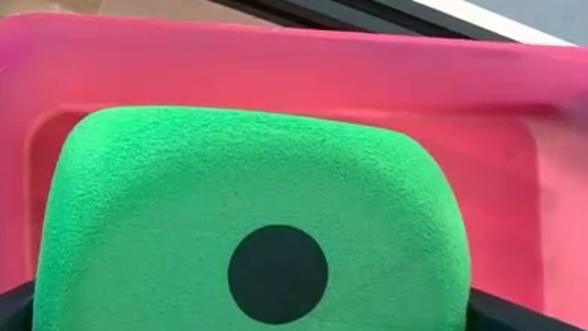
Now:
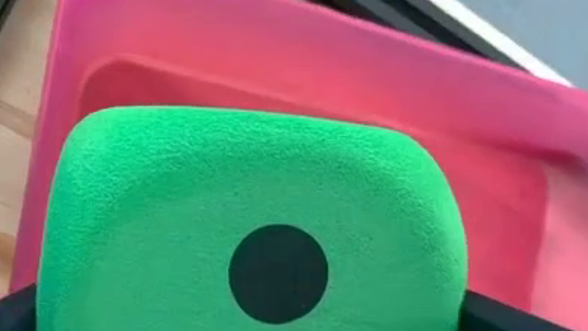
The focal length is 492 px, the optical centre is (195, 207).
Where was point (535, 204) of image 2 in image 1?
[525, 160]
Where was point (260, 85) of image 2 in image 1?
[207, 104]
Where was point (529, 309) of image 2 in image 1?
[542, 269]
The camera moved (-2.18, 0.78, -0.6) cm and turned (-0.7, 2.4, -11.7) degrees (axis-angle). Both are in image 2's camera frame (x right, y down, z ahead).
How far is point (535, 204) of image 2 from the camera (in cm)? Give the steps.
Match in image 1: (525, 160)
Lens distortion: small
With the camera's turn undone = (525, 160) rotated by (0.7, -2.4, 11.7) degrees = (499, 219)
Disparity in x = 499 - 535 = -36 px
Pixels from centre = 499 - 195 = 304 px
Depth = (focal length · move right - pixels from centre · move ahead) / disparity = (492 · (-2.18) - 304 · (-0.6)) / (-36) = (-1072.56 - (-182.4)) / (-36) = -890.16 / (-36) = 24.7 cm
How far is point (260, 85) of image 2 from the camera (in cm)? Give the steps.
Match in image 1: (207, 104)
Lens distortion: small
With the camera's turn undone = (207, 104) rotated by (0.7, -2.4, 11.7) degrees = (208, 100)
Disparity in x = 208 - 260 = -52 px
Pixels from centre = 208 - 195 = 13 px
Depth = (focal length · move right - pixels from centre · move ahead) / disparity = (492 · (-2.18) - 13 · (-0.6)) / (-52) = (-1072.56 - (-7.8)) / (-52) = -1064.76 / (-52) = 20.5 cm
